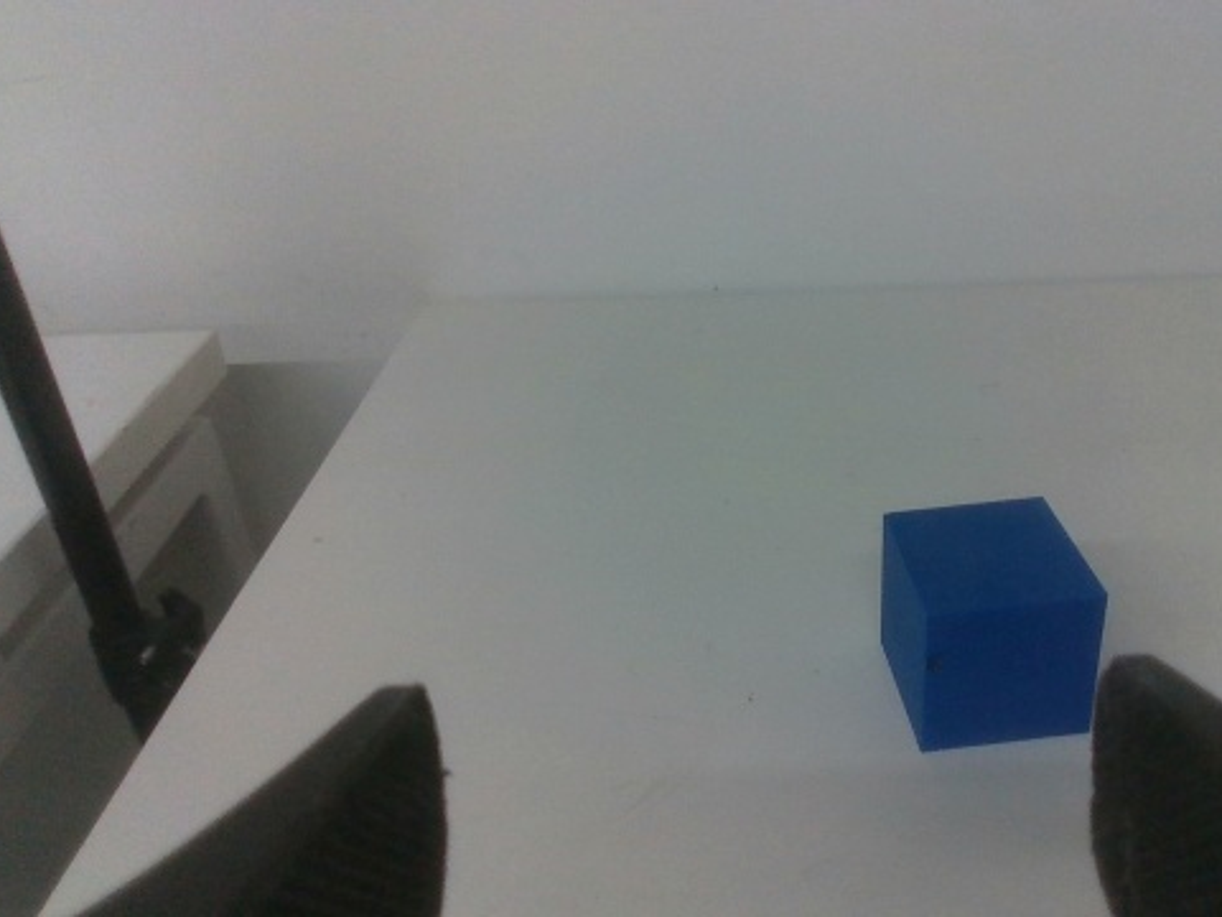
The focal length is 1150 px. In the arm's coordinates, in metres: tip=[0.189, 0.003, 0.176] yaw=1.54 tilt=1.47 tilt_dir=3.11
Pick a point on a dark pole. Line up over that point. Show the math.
Dark pole: pixel (39, 459)
Spot straight below the gripper: below the image
Offset right in the image ≈ -0.275 m
Offset up in the image ≈ 0.305 m
Image right, in the arm's axes = (cos(yaw), sin(yaw)) = (cos(1.54), sin(1.54)) = (0.031, 1.000)
Image up, in the arm's axes = (-sin(yaw), cos(yaw)) = (-1.000, 0.031)
Move = offset right × image right + offset up × image up = -0.275 × (0.031, 1.000) + 0.305 × (-1.000, 0.031) = (-0.314, -0.266) m
New position = tip + move = (0.189, 0.003) + (-0.314, -0.266) = (-0.125, -0.263) m
Length of the move = √((-0.314)² + (-0.266)²) = 0.412 m
Lined up before the move (within 0.02 m)? 0.412 ≥ 0.02, so no
